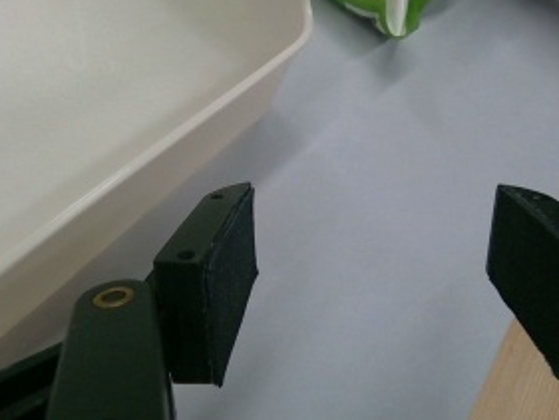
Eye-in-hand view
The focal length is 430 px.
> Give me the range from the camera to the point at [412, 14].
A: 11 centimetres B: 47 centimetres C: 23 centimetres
C
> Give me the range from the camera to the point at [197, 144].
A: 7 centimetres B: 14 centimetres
B
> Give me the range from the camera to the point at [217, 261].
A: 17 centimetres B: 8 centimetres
B
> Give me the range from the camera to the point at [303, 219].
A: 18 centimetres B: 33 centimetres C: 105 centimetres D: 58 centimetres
A
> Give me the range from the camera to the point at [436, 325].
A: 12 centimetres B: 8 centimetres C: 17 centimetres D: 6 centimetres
C
